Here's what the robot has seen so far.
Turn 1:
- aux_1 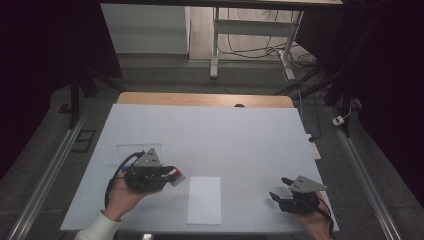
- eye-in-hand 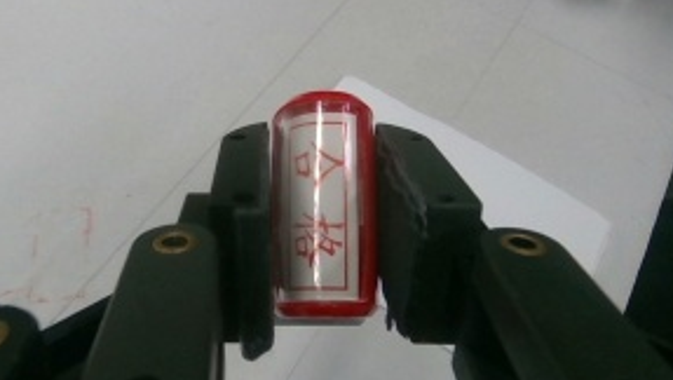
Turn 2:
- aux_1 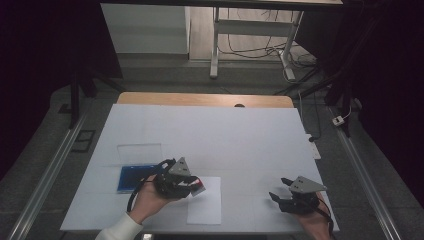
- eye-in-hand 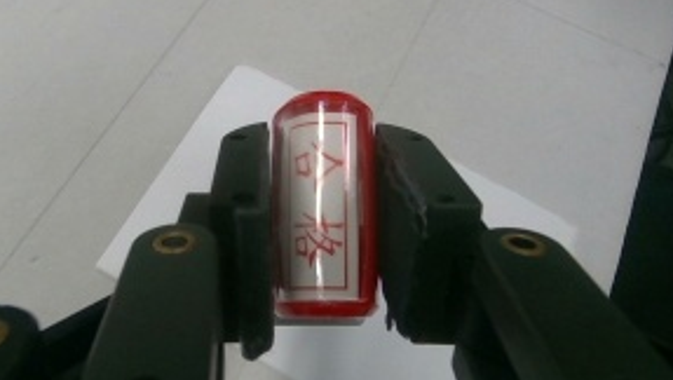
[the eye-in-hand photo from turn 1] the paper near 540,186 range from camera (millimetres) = 264
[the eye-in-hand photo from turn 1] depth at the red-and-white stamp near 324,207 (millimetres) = 104
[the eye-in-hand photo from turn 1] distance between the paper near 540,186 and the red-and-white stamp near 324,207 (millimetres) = 191
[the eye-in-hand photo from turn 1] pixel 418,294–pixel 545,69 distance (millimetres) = 257
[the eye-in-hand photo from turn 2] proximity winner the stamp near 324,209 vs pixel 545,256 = pixel 545,256
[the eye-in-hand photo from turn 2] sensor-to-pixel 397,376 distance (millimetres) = 173
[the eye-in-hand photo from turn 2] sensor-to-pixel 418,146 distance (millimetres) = 107
